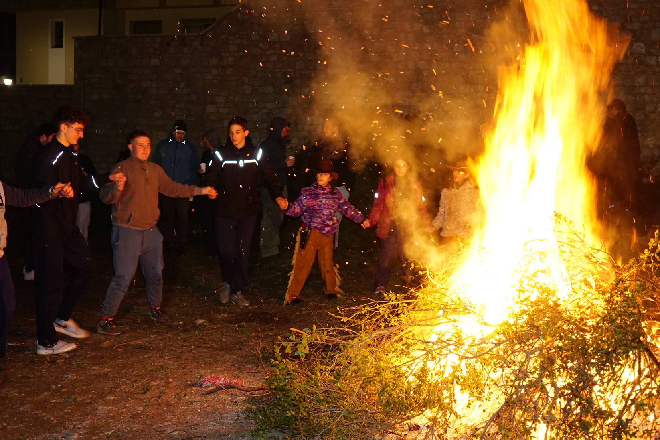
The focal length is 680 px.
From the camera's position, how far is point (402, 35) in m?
17.0

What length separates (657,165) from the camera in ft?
52.1

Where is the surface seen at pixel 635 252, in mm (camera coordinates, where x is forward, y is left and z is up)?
(10648, -4763, -500)

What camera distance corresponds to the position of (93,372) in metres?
5.74

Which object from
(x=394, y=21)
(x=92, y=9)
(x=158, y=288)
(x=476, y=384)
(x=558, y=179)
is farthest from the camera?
(x=92, y=9)

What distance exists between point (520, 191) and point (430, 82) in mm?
11767

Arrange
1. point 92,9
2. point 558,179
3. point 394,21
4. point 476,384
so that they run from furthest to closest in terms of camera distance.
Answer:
point 92,9
point 394,21
point 558,179
point 476,384

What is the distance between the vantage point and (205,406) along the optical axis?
16.5ft

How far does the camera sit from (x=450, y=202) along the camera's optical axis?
8195mm

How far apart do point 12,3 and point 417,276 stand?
31.2 m

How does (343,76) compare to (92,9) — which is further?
(92,9)

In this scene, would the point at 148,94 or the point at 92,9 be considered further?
the point at 92,9

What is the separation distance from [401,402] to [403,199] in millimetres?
4509

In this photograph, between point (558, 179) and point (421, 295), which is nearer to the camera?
point (421, 295)

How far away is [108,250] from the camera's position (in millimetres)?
11352

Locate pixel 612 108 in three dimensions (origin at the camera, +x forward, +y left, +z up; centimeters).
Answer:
(930, -385, 152)

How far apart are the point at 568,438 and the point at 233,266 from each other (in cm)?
509

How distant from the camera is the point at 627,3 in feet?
51.8

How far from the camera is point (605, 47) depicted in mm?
17031

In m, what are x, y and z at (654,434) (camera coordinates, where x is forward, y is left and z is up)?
(3.93, -1.86, -1.24)

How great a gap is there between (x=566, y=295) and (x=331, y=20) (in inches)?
555

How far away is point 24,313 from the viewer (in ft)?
24.9

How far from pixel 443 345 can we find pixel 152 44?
1717cm
